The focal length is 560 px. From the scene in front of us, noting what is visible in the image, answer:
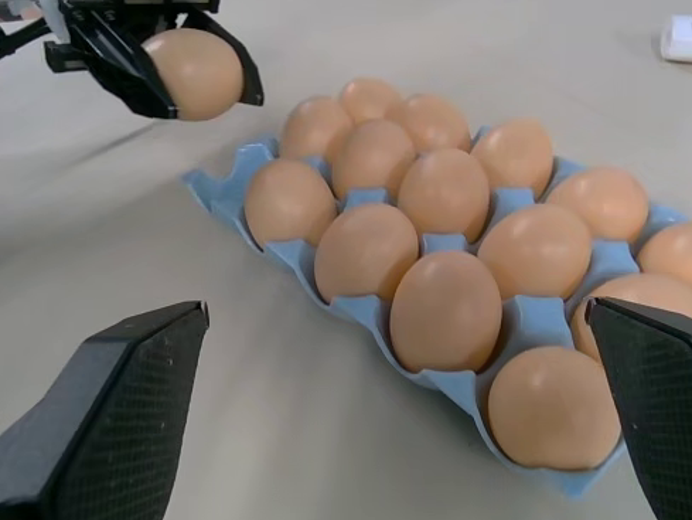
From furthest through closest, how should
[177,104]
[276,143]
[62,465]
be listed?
[276,143] → [177,104] → [62,465]

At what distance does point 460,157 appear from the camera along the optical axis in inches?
9.34

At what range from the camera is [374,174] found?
0.252 metres

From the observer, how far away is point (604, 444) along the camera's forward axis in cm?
15.5

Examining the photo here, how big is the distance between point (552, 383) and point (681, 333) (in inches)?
3.71

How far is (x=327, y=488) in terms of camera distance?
0.198 metres

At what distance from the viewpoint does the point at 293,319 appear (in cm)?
26.6

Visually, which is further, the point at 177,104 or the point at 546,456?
the point at 177,104

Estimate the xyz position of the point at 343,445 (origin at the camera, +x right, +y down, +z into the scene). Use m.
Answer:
(-0.001, 0.070, 0.211)

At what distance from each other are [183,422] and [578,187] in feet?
0.720

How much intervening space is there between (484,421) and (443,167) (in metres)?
0.107

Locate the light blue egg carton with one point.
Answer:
(231, 177)

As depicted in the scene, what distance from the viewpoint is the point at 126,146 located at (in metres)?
0.393

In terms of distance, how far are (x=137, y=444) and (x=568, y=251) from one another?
169mm

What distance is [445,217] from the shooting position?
0.226m

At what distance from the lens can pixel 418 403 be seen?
0.739 feet

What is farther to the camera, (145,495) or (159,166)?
(159,166)

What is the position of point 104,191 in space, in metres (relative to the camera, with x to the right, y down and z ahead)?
(-0.150, -0.042, 0.355)
